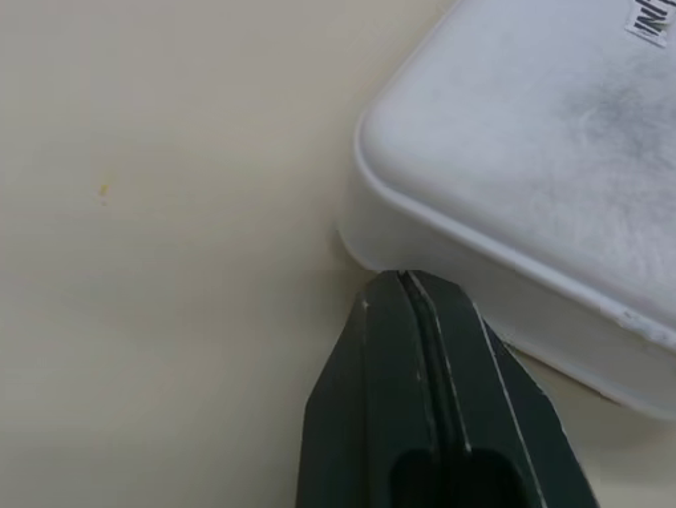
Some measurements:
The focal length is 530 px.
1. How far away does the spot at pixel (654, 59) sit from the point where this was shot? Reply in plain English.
I'd estimate 10.5 cm.
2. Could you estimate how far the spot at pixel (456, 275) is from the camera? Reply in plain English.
Approximately 8.8 cm.
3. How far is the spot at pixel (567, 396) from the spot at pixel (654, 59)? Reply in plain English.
Looks like 7.1 cm.
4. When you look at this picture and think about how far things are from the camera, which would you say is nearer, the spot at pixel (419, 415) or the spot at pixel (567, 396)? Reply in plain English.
I'd say the spot at pixel (419, 415).
